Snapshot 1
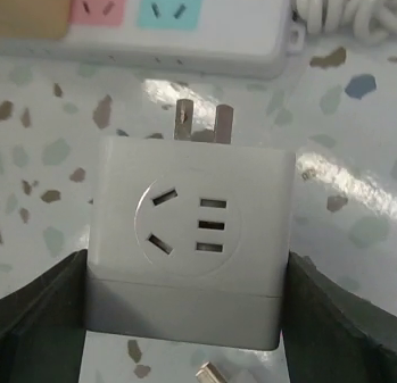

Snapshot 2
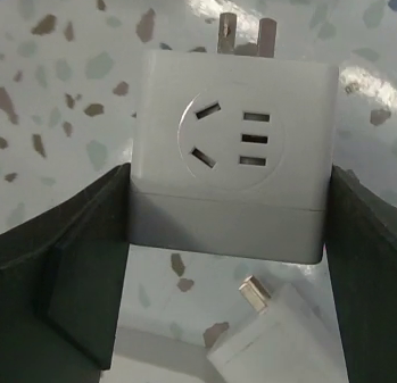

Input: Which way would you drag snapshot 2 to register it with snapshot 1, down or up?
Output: Down.
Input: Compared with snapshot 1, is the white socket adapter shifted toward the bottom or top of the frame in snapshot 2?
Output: Top.
